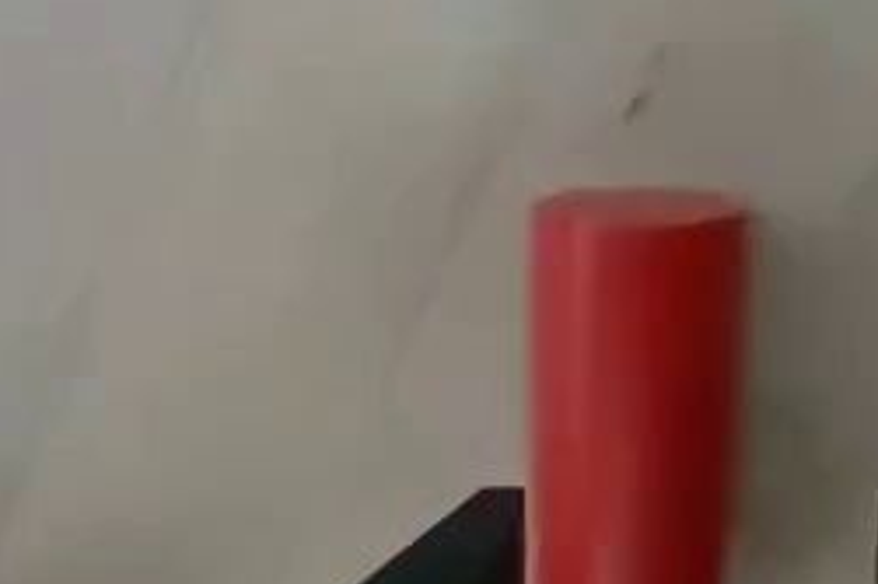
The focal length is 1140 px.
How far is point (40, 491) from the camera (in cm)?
18.8
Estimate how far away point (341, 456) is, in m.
0.18
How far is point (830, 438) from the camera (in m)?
0.18
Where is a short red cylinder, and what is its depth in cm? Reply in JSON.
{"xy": [638, 417], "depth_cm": 14.9}
